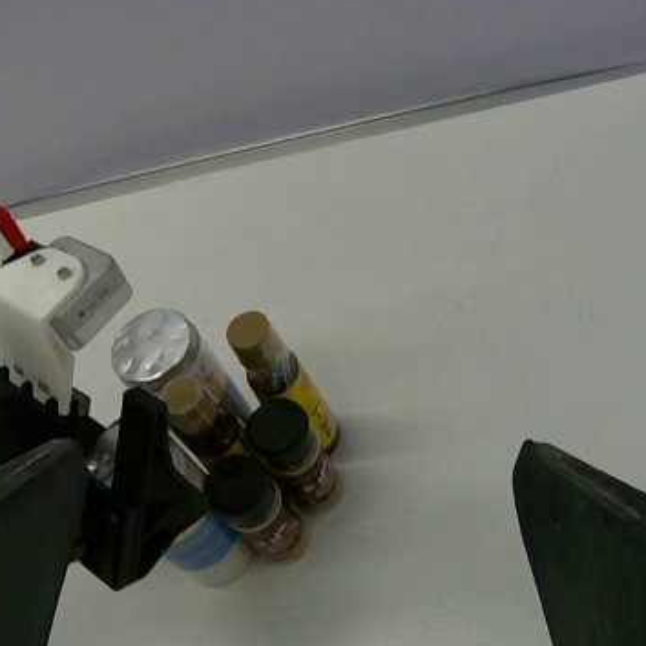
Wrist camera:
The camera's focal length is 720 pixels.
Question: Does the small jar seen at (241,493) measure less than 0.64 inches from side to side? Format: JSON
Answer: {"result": false}

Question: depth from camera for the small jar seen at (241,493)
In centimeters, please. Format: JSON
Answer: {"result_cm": 43.8}

